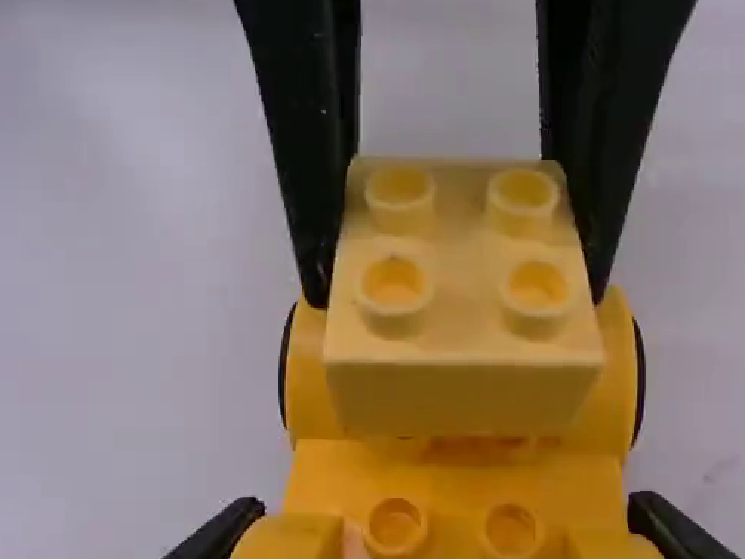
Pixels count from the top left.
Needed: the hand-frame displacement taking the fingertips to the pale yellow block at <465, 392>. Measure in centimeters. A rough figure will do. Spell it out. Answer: zero centimetres right; three centimetres up; one centimetre back
